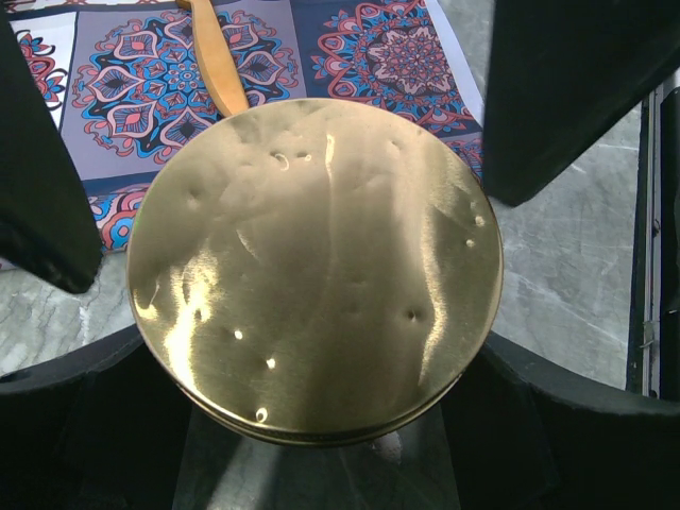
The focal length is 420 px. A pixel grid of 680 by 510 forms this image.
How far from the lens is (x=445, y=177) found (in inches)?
3.87

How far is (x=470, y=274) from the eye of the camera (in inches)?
3.47

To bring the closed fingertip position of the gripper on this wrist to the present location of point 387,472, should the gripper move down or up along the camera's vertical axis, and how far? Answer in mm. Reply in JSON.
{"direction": "down", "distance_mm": 51}

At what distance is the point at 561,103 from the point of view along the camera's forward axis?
0.078 m

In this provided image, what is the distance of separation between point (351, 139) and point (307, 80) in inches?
4.77

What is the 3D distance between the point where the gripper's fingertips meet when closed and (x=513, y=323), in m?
0.072

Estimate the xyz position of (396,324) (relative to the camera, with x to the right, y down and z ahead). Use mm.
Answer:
(12, 13, 83)

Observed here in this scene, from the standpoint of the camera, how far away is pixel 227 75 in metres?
0.200

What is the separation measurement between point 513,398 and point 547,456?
14 millimetres

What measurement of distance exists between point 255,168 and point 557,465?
8.2cm

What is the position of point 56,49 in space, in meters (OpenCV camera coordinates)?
(-0.145, -0.107, 0.212)

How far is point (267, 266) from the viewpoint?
87 mm

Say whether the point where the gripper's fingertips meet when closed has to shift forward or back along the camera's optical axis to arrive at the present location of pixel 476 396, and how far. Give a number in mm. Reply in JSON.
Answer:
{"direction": "back", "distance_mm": 49}

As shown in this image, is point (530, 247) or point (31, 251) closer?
point (31, 251)

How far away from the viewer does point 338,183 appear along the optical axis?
0.314ft

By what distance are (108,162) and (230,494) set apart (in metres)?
0.144

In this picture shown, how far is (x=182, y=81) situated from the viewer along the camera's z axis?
0.668 ft

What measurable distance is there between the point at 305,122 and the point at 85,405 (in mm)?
77

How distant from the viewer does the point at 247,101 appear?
19.4 centimetres

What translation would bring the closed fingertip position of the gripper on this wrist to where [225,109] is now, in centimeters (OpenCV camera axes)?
(-4.6, -8.5, 4.0)

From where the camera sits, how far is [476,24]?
230mm

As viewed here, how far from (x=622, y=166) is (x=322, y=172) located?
0.535 feet

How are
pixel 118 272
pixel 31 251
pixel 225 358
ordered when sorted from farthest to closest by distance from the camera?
pixel 118 272 > pixel 225 358 > pixel 31 251

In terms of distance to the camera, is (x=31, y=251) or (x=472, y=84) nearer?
(x=31, y=251)

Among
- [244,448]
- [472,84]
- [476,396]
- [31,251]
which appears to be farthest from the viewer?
[472,84]

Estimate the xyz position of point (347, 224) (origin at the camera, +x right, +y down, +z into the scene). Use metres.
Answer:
(0.002, -0.007, 0.091)

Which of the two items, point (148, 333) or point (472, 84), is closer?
point (148, 333)
